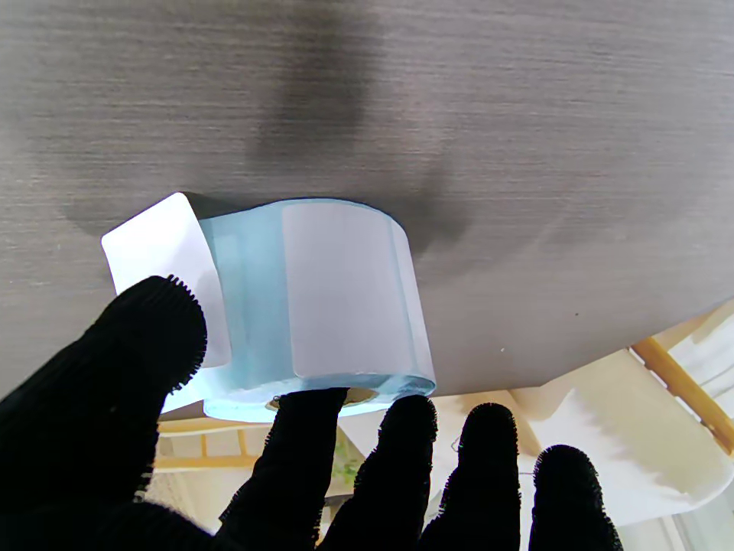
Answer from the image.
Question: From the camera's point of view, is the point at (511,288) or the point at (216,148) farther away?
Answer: The point at (511,288).

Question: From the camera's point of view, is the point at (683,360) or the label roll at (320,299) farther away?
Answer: The point at (683,360).

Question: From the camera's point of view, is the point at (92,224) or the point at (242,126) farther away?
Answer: The point at (92,224).

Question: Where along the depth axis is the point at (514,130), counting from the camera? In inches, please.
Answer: ~5.1 inches.

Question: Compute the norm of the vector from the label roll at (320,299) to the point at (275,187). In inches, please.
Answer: ~1.7 inches.

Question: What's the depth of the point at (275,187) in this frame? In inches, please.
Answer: ~5.4 inches.

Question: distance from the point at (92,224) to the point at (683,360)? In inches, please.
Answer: ~21.3 inches.

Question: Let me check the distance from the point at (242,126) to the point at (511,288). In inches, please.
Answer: ~6.9 inches.

